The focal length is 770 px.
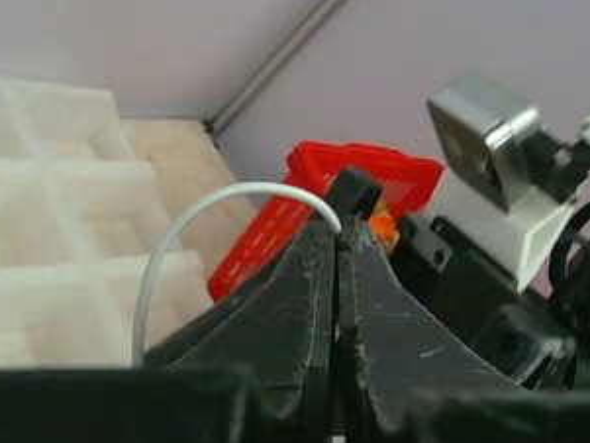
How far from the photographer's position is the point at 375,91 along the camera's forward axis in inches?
42.48

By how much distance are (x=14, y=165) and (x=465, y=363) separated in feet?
2.377

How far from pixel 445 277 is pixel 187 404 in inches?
10.78

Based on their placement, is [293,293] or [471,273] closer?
[293,293]

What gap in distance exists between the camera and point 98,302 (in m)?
0.710

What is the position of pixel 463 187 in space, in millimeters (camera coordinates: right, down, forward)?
(69, -14, 312)

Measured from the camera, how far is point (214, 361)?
8.3 cm

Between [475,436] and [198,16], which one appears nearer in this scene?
[475,436]

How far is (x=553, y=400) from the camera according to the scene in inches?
1.34

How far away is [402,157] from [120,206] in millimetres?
349

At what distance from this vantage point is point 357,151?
0.878 m

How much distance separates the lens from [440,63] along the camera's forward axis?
3.342 feet

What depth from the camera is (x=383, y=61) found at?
106.7 centimetres

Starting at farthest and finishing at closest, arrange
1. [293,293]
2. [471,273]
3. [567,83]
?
[567,83] > [471,273] > [293,293]

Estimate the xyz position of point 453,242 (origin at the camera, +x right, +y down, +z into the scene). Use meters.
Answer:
(0.065, 0.008, 0.313)

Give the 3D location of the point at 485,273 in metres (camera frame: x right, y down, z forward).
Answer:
(0.072, 0.019, 0.291)

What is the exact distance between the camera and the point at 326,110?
1.131 meters

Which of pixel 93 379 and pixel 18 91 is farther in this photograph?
pixel 18 91

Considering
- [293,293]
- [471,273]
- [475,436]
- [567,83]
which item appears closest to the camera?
[475,436]

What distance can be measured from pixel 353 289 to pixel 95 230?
797mm

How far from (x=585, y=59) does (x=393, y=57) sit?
266 mm

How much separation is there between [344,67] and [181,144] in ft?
0.852

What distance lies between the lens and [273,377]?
78mm
